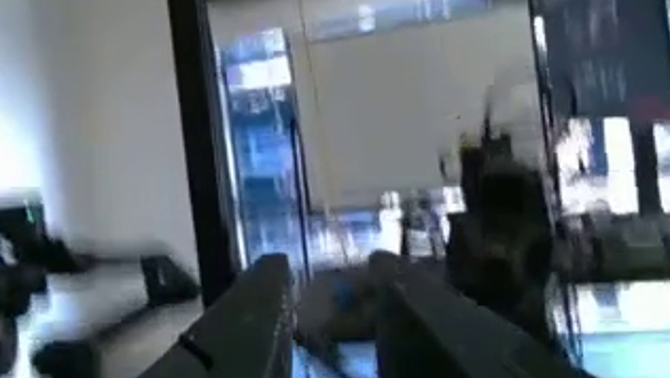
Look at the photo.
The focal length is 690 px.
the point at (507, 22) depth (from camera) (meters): 3.4
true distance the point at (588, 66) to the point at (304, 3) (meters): 2.8
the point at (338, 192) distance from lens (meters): 3.6
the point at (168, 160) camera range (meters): 3.8
